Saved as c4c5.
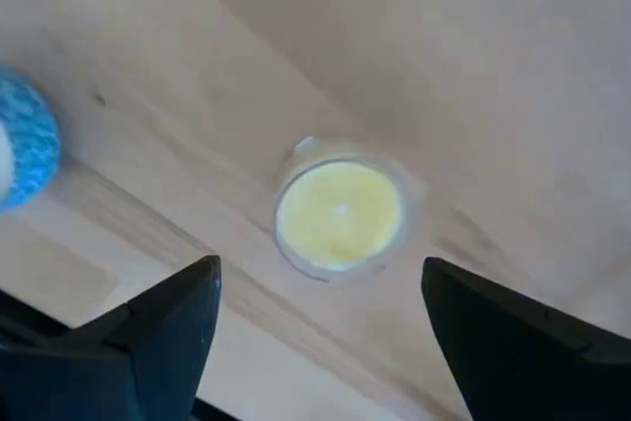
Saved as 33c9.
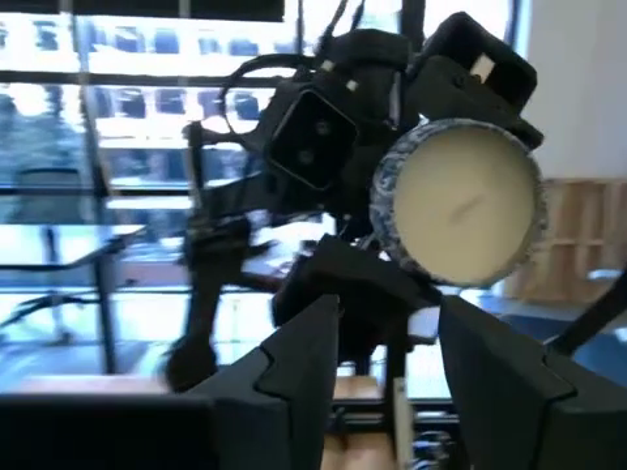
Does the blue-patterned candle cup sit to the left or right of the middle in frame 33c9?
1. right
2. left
1
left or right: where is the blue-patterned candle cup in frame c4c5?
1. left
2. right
1
